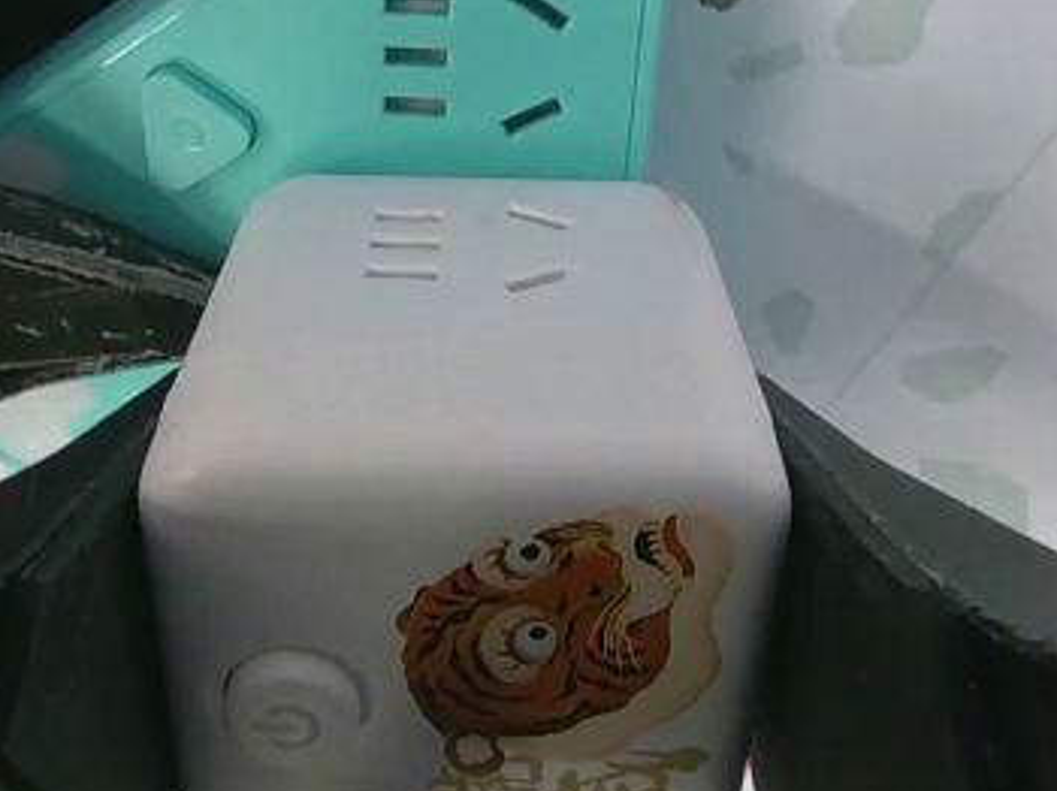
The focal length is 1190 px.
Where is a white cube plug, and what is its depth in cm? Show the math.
Location: (466, 502)
Opposite edges: (142, 522), (782, 535)
Span in the image = √((782 - 142)² + (535 - 522)²) = 640 px
True span ≈ 5.4 cm
Depth = focal length × true span / span in the image = 1190 × 5.4 / 640 = 10.0 cm
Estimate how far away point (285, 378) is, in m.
0.107
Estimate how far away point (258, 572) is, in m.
0.100
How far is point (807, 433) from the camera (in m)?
0.114
